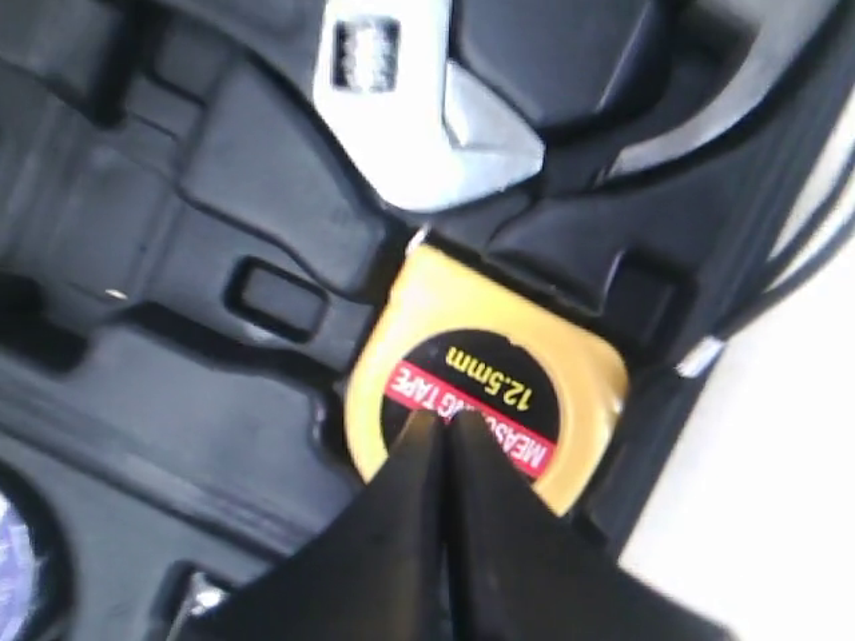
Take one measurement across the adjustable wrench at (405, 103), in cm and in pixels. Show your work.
Actual span ~ 3.1 cm
Endpoints: (341, 145), (461, 68)
Span in pixels = sqrt((461 - 341)**2 + (145 - 68)**2) = 143 px
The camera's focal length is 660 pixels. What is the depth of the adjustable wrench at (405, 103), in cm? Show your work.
Distance from the camera = focal length * actual span / span in pixels = 660 * 3.1 / 143 = 14.3 cm
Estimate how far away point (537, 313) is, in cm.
14.3
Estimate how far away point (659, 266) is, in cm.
14.6
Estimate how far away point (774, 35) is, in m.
0.14
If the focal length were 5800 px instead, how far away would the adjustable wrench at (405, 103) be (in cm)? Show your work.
Distance from the camera = focal length * actual span / span in pixels = 5800 * 3.1 / 143 = 125.7 cm
